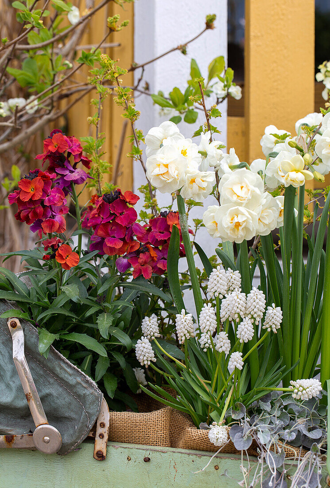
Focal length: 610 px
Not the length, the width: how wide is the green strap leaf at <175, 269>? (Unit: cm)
1.2
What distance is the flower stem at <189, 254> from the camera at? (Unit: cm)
66.8
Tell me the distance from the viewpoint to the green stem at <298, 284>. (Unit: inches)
25.9
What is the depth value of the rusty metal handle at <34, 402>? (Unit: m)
0.615
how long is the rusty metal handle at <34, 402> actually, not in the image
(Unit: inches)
5.6
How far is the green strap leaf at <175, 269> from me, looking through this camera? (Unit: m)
0.683
